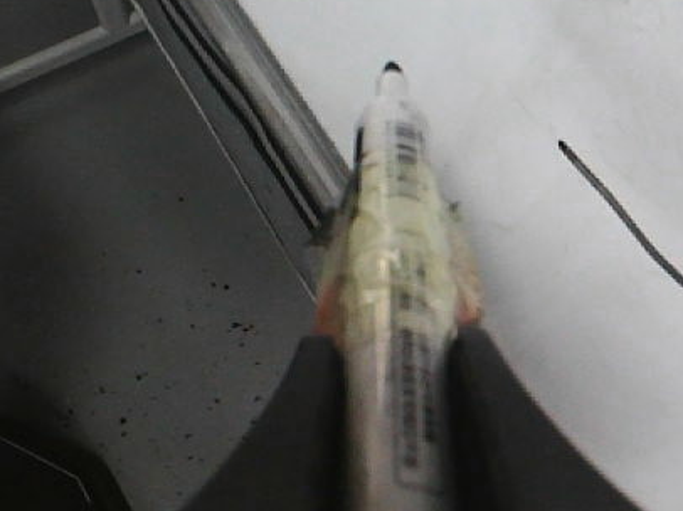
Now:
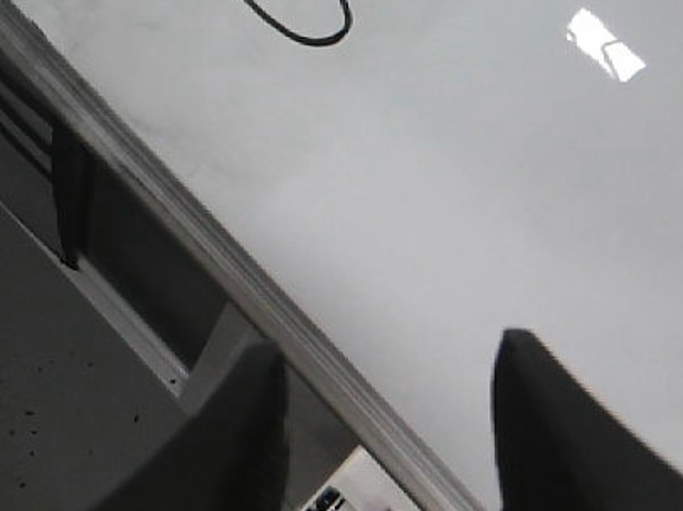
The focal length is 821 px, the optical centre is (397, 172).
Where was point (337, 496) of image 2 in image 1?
out of view
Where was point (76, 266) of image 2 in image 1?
hidden
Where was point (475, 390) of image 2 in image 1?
out of view
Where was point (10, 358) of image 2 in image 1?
[273, 376]
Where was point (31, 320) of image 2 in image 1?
[295, 341]
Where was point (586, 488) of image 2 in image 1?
on the gripper
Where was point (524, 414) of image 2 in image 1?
on the gripper
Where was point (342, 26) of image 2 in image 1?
out of view
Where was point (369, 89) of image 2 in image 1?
out of view
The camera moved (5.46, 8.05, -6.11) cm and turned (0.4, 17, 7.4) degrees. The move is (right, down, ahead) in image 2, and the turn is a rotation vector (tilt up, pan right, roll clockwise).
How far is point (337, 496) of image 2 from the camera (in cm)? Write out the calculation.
In image 1: out of view, so can't triangulate
Estimated depth ~ 45.5 cm
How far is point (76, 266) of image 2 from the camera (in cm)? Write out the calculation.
In image 1: hidden, so can't triangulate
Estimated depth ~ 68.9 cm
